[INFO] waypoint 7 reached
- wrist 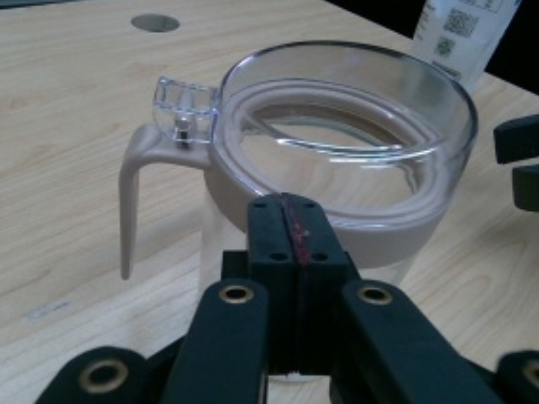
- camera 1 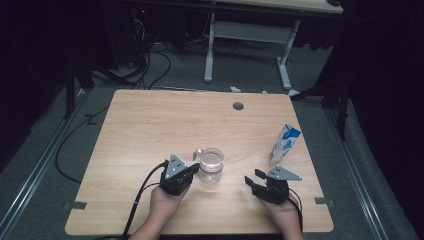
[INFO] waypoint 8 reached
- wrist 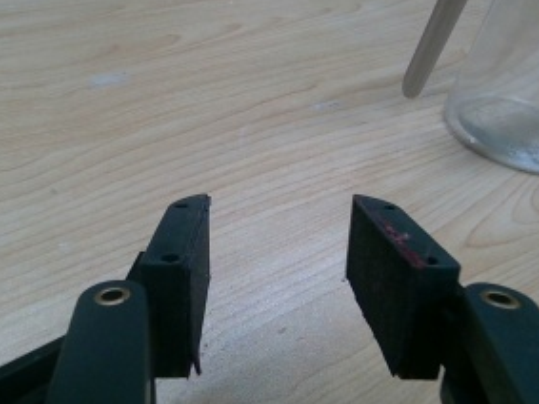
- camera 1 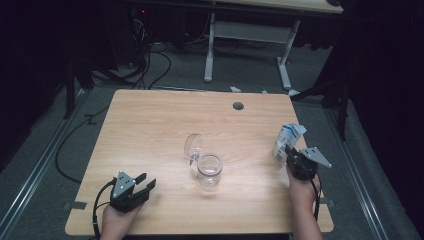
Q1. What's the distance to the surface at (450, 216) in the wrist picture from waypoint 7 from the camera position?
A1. 0.266 meters

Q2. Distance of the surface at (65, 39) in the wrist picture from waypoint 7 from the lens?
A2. 0.362 meters

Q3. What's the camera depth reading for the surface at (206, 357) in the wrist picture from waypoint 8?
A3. 0.128 meters

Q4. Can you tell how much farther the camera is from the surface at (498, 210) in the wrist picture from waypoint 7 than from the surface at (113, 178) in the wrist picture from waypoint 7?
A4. 0.040 meters

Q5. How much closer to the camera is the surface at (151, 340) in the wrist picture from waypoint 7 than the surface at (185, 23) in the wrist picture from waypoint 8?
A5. 0.125 meters

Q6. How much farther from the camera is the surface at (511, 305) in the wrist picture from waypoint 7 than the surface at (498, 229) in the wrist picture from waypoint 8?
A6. 0.038 meters

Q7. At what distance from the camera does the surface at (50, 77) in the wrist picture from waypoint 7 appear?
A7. 0.310 meters

